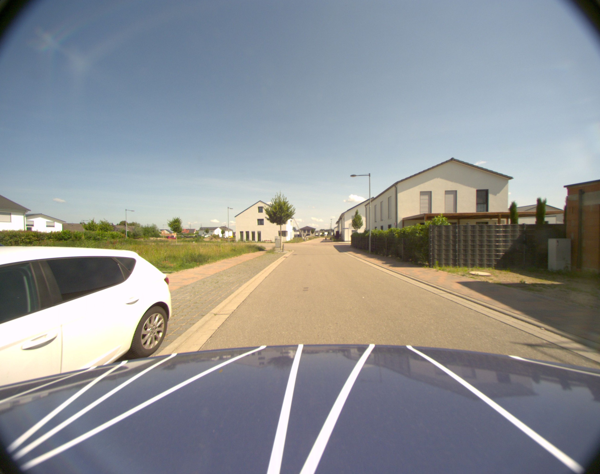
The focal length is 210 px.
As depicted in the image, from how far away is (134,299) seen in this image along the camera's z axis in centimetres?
262

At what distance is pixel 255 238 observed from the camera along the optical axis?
48678 millimetres

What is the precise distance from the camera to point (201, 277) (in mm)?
8662

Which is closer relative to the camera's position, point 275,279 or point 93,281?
point 93,281

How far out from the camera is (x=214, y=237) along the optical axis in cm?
5174

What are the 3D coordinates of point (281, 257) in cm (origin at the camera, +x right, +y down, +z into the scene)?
(-165, 148, 1771)

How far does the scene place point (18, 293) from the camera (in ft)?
5.36

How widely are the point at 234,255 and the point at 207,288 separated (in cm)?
1015

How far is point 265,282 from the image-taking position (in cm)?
803

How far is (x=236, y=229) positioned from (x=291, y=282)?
4392 centimetres

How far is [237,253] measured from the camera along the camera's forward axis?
1830cm

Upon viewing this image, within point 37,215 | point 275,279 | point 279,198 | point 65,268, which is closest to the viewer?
point 65,268

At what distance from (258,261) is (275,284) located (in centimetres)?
723

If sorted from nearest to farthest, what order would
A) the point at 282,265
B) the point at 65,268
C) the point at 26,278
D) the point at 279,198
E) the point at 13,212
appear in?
the point at 26,278 → the point at 65,268 → the point at 282,265 → the point at 279,198 → the point at 13,212

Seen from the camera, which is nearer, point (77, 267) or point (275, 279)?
point (77, 267)

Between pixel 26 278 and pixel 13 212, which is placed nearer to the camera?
pixel 26 278

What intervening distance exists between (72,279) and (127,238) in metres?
40.4

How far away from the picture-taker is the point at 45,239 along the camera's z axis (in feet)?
83.3

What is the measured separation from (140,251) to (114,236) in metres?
19.1

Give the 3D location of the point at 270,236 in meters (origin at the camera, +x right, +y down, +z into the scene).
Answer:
(-6.89, -0.67, 48.03)

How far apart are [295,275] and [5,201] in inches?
2015

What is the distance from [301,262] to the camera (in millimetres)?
13957

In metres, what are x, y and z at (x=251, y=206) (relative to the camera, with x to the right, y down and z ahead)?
(-11.41, -7.60, 48.39)
